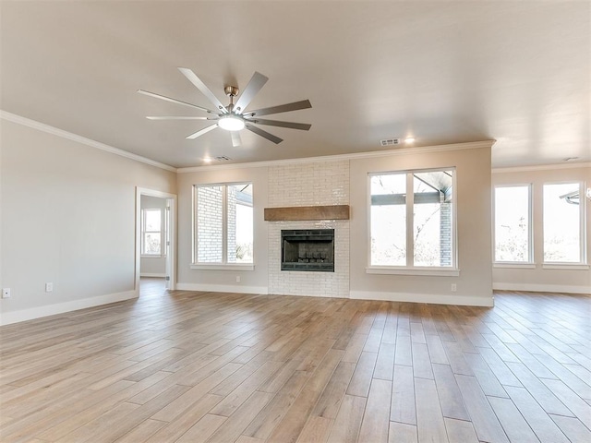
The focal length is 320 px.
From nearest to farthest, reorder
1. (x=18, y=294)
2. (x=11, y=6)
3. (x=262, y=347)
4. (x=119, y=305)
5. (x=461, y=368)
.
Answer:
(x=11, y=6), (x=461, y=368), (x=262, y=347), (x=18, y=294), (x=119, y=305)

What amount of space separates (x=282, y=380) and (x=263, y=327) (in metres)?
1.53

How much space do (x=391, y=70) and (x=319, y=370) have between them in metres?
2.78

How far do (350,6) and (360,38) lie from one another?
0.37 m

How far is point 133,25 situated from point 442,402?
3.47m

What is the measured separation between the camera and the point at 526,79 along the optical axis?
10.3ft

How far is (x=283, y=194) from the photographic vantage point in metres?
6.46

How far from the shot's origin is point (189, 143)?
527 centimetres

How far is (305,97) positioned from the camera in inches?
140

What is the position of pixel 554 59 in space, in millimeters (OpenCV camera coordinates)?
(2275, -1423, 2779)

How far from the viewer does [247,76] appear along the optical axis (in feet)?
10.0

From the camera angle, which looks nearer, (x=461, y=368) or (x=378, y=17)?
(x=378, y=17)

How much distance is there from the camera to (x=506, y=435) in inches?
70.1

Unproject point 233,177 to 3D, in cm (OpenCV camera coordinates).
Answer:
(-135, -95, 684)

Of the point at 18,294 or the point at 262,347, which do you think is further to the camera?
the point at 18,294

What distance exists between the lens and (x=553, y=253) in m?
6.78

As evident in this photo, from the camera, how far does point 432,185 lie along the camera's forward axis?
18.7ft

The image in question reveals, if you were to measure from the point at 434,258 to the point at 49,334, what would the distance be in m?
5.67

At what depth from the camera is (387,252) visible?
5840mm

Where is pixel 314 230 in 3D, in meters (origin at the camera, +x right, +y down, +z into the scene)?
(0.37, 0.17, 6.21)

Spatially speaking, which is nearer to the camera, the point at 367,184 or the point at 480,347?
the point at 480,347

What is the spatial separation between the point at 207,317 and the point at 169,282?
295 cm

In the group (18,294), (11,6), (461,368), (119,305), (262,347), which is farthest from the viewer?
(119,305)
